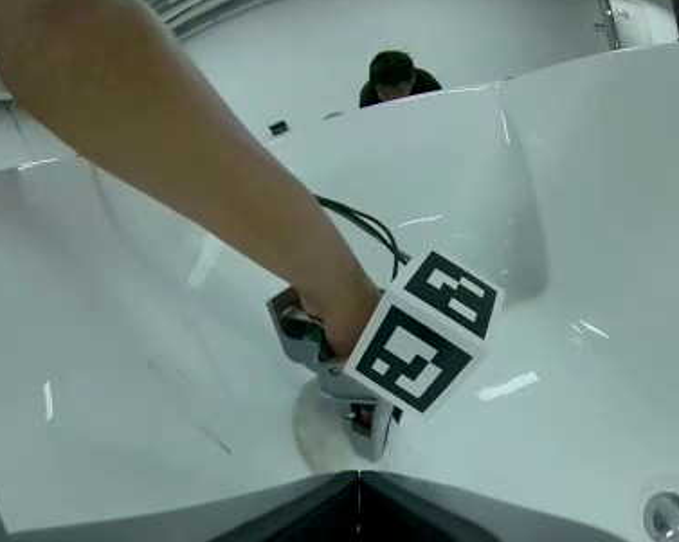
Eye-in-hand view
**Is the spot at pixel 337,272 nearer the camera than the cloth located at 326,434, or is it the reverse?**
spot at pixel 337,272

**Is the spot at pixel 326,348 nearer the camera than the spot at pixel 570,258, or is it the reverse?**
spot at pixel 326,348

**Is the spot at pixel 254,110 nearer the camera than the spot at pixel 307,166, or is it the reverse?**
spot at pixel 307,166

